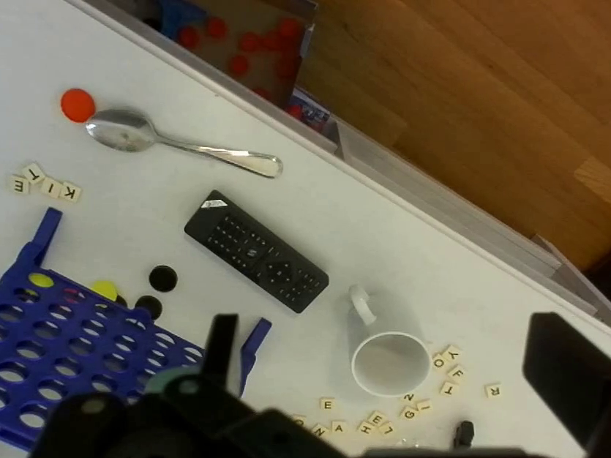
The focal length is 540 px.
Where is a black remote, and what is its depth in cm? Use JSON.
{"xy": [257, 251], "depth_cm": 57.4}
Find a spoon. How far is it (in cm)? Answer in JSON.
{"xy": [139, 132], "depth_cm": 52.5}
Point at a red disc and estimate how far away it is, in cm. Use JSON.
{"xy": [76, 105], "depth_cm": 53.4}
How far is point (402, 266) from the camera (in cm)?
60.3
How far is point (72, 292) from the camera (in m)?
0.56
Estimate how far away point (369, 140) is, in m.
1.13
